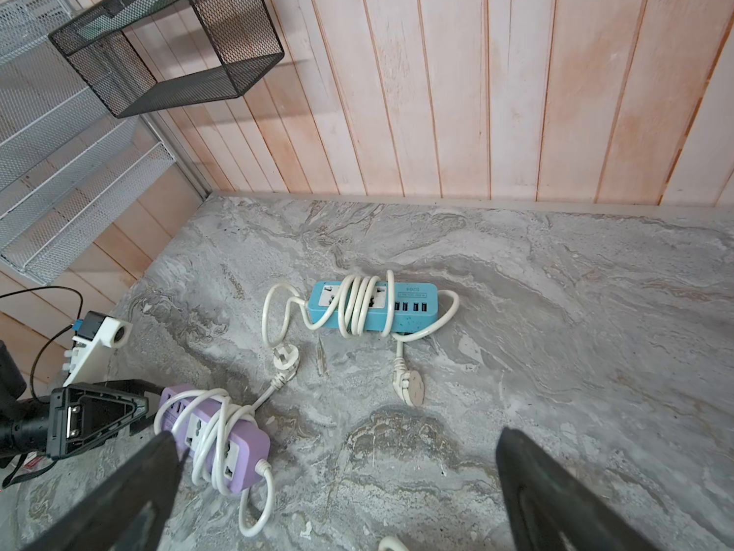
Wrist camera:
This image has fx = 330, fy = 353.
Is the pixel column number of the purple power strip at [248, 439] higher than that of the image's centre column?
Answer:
No.
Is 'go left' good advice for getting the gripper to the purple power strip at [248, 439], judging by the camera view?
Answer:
Yes.
